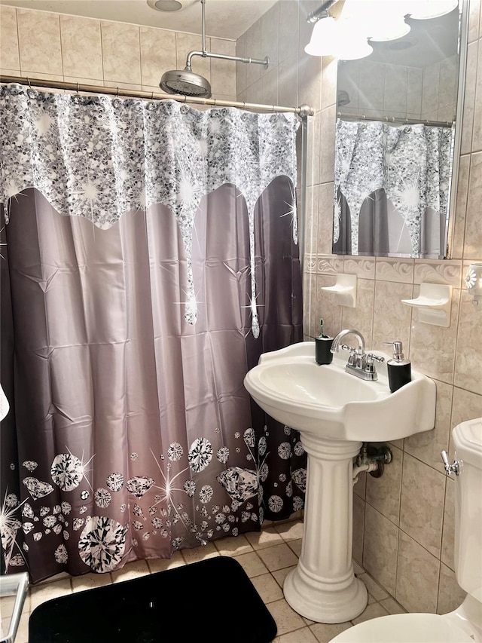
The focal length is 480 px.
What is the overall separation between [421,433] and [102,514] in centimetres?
127

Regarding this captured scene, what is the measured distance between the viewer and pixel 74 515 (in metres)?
1.89

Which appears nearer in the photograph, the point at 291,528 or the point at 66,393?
the point at 66,393

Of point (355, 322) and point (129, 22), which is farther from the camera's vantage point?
point (129, 22)

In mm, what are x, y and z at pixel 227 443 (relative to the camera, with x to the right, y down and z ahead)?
(-61, 537, 2119)

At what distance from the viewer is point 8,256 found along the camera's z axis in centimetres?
171

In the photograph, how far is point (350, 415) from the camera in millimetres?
1454

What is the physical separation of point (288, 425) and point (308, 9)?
1.72 metres

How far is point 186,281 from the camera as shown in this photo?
193 centimetres

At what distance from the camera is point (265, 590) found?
6.15 feet

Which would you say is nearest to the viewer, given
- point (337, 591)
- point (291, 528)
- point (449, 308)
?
point (449, 308)

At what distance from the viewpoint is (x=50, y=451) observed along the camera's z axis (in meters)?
1.85

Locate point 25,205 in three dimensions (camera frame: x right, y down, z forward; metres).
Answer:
(-0.75, -0.41, 1.69)

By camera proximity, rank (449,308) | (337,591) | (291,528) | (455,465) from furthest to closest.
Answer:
(291,528) → (337,591) → (449,308) → (455,465)

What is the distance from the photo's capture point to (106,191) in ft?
5.81

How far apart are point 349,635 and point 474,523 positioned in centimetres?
42

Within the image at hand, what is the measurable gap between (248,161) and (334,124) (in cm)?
37

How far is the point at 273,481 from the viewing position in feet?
7.30

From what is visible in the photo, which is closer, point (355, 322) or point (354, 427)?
point (354, 427)

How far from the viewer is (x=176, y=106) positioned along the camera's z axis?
1.80 metres

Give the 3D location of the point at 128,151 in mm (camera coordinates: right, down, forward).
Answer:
(-421, -636, 1799)

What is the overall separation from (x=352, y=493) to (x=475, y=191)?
1178 mm

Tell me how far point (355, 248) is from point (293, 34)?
42.1 inches
